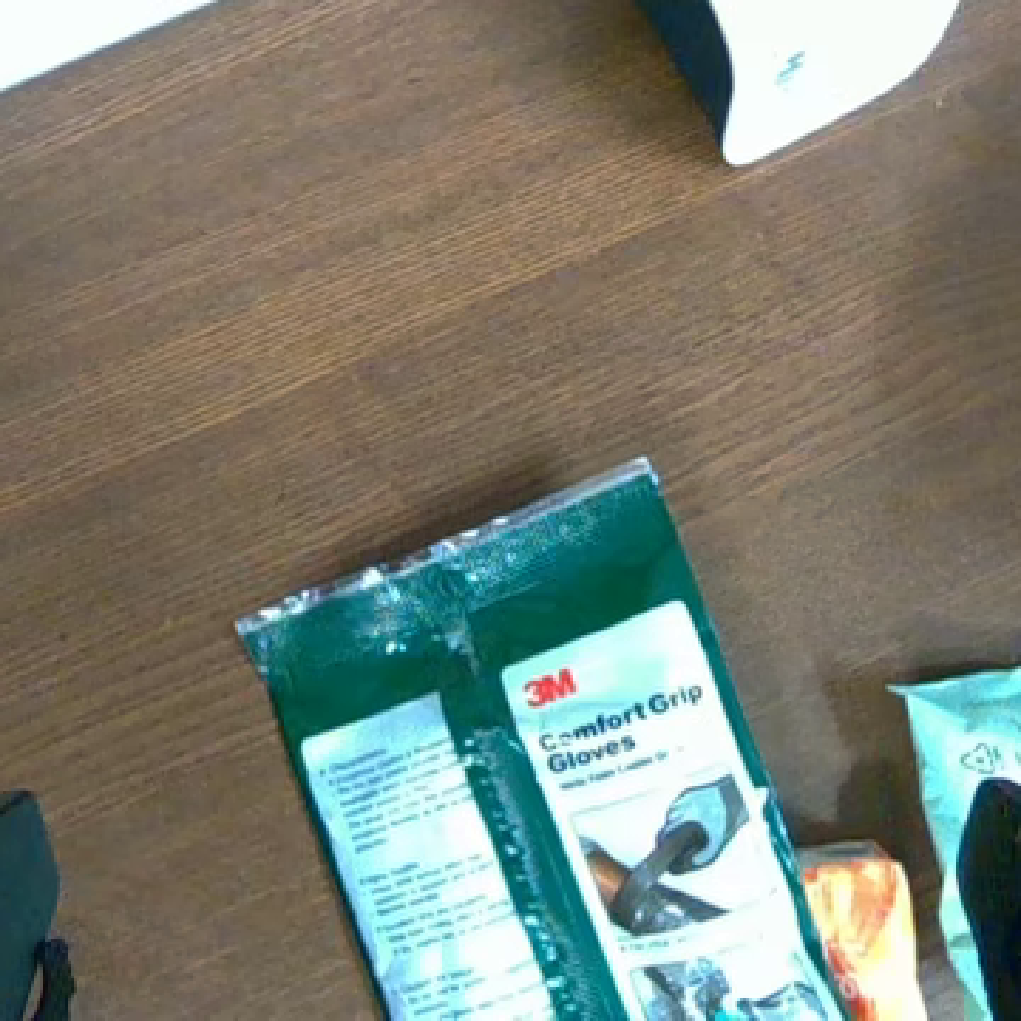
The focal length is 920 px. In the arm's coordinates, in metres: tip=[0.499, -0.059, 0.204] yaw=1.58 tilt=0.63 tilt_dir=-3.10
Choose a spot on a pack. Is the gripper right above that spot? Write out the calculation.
Pack: at (540, 767)
Spot straight below the gripper: (520, 730)
Offset right in the picture ≈ 0.006 m
Offset up in the picture ≈ -0.010 m
Picture right, in the arm's axes = (cos(yaw), sin(yaw)) = (cos(1.58), sin(1.58)) = (-0.009, 1.000)
Picture up, in the arm's axes = (-sin(yaw), cos(yaw)) = (-1.000, -0.009)
Move = offset right × picture right + offset up × picture up = 0.006 × (-0.009, 1.000) + (-0.010) × (-1.000, -0.009) = (0.010, 0.006) m
Target = tip + move = (0.499, -0.059) + (0.010, 0.006) = (0.509, -0.053) m
Distance to move = √(0.010² + 0.006²) = 0.012 m
Lined up (within 0.02 m)? 0.012 < 0.02, so yes
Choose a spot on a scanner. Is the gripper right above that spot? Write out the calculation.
Scanner: at (795, 58)
Spot straight below the gripper: (520, 730)
Offset right in the picture ≈ 0.083 m
Offset up in the picture ≈ 0.204 m
Picture right, in the arm's axes = (cos(yaw), sin(yaw)) = (cos(1.58), sin(1.58)) = (-0.009, 1.000)
Picture up, in the arm's axes = (-sin(yaw), cos(yaw)) = (-1.000, -0.009)
Move = offset right × picture right + offset up × picture up = 0.083 × (-0.009, 1.000) + 0.204 × (-1.000, -0.009) = (-0.205, 0.081) m
Target = tip + move = (0.499, -0.059) + (-0.205, 0.081) = (0.294, 0.022) m
Distance to move = √((-0.205)² + 0.081²) = 0.220 m
Lined up (within 0.02 m)? 0.220 ≥ 0.02, so no
